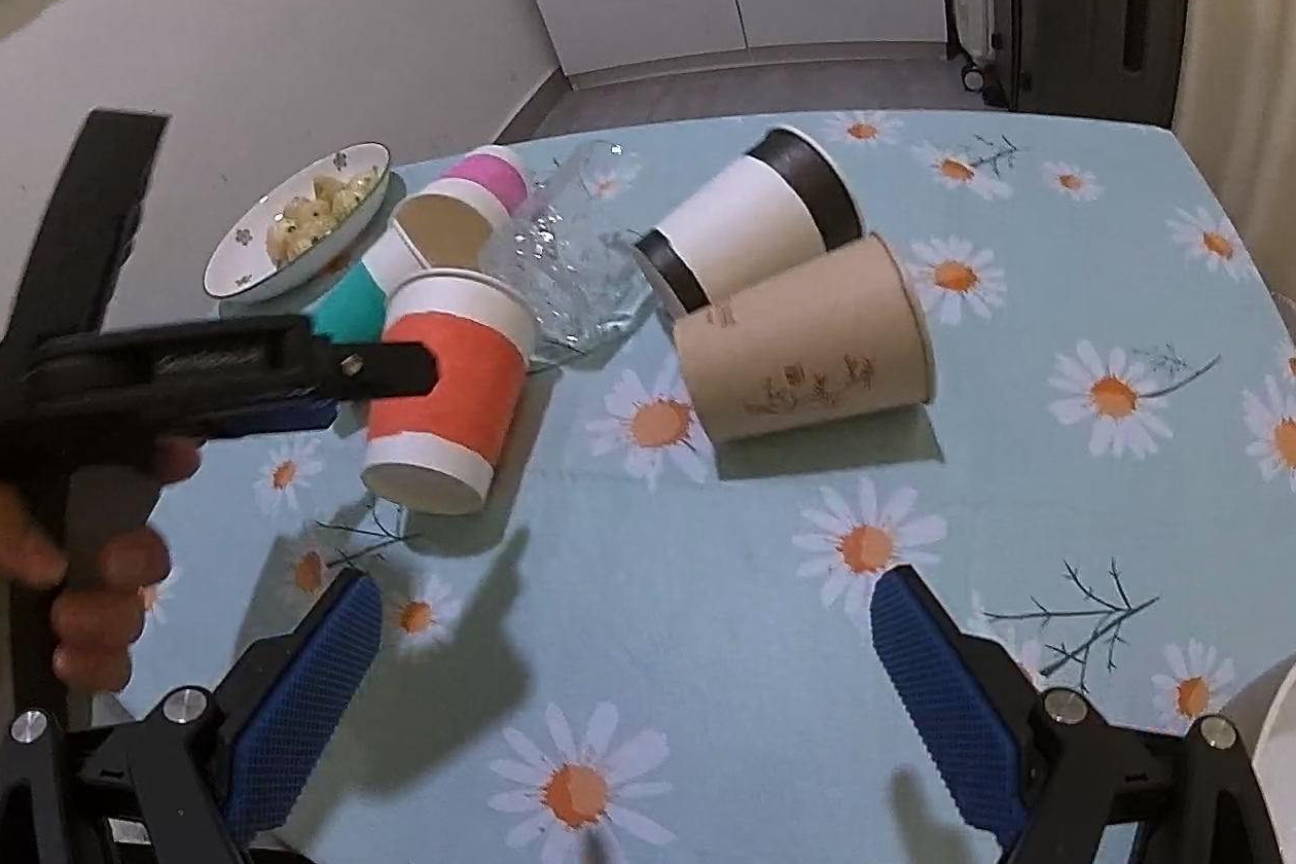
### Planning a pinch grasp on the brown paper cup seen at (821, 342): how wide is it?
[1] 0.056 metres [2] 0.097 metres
1

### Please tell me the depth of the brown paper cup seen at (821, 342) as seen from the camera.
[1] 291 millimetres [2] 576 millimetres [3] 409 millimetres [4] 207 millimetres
4

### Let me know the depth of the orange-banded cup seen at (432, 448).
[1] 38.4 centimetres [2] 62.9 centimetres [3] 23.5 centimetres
3

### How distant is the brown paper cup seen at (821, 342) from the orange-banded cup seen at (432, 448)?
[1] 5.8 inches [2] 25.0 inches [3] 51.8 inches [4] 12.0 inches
1

